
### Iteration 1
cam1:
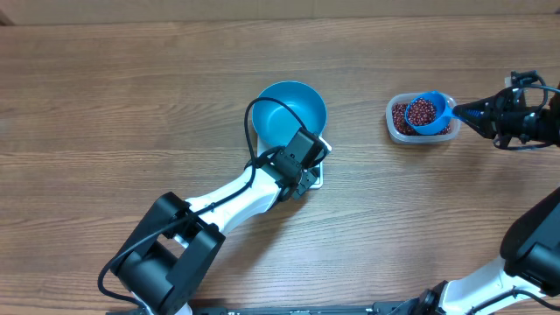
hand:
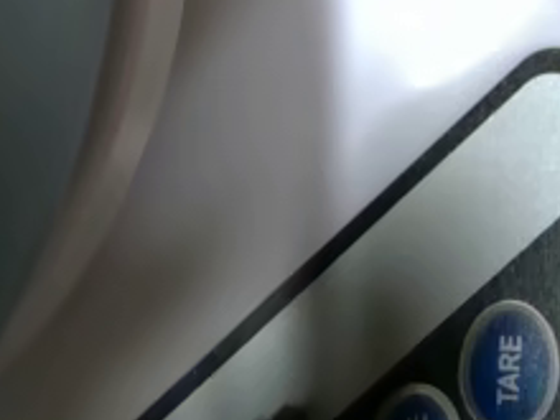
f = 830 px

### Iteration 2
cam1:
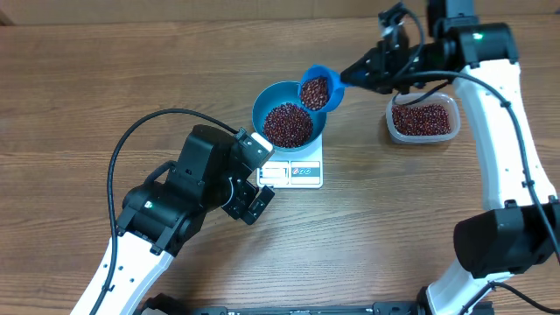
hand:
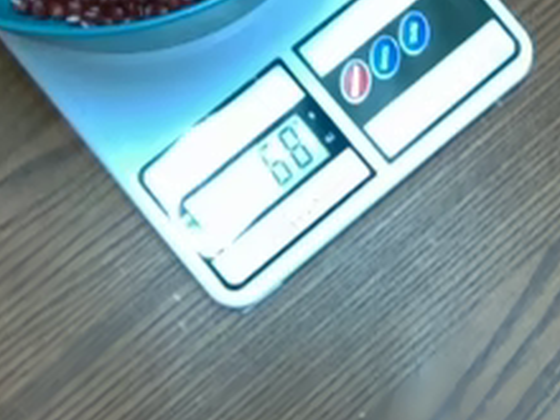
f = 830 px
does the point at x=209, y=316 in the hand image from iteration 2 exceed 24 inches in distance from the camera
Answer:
No.
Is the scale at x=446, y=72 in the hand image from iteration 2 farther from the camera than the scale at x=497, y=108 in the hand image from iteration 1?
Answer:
Yes.
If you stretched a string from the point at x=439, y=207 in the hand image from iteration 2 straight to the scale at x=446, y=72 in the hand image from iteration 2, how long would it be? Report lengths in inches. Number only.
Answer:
2.0
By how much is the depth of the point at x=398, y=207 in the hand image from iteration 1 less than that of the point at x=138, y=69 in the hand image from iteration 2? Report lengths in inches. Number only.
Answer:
8.2
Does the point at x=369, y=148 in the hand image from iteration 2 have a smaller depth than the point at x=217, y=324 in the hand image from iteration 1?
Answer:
No.
